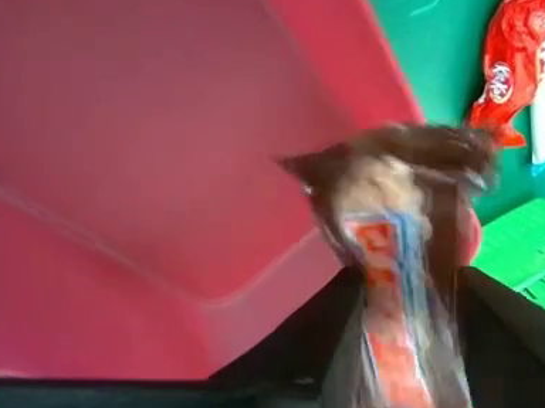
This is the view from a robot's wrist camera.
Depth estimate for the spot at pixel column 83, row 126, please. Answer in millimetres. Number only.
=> 169
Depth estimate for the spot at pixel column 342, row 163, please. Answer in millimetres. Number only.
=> 93
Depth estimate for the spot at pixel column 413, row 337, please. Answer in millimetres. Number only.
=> 93
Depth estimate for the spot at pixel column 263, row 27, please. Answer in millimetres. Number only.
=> 169
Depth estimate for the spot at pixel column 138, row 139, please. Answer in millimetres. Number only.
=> 179
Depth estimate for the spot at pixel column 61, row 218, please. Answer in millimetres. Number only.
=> 186
